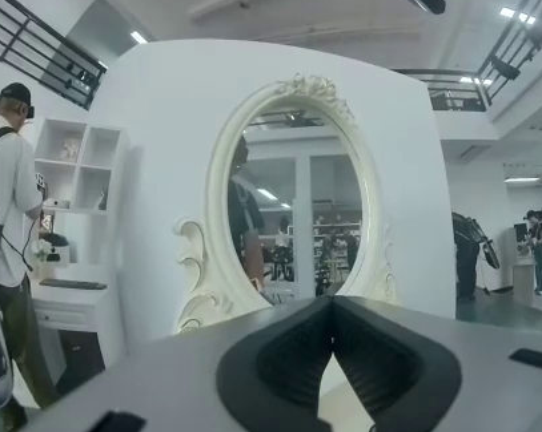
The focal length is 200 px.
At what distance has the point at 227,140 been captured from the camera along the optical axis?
1.338 ft

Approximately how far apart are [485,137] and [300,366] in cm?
333.0

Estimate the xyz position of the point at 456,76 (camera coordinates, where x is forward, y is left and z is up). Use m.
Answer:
(1.852, -2.783, 2.227)

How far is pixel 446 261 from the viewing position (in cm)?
69.0

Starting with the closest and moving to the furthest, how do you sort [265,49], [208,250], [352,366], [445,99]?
[352,366] < [208,250] < [265,49] < [445,99]

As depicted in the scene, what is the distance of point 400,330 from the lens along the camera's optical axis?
0.190 ft

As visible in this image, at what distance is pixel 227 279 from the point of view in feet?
1.271

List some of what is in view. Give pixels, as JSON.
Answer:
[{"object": "oval mirror", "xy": [294, 202]}]

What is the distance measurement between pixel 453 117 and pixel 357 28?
11.522 feet

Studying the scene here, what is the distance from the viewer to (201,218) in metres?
0.378

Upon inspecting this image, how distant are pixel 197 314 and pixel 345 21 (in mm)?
5704

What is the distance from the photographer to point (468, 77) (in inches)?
68.91

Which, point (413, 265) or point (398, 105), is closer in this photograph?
point (413, 265)

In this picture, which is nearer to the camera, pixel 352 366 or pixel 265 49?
pixel 352 366

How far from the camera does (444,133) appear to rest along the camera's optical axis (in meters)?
1.857

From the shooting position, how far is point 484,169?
2.228m

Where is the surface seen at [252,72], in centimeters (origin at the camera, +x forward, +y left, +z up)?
(125.4, 17.8, 100.4)

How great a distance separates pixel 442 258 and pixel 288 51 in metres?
1.616
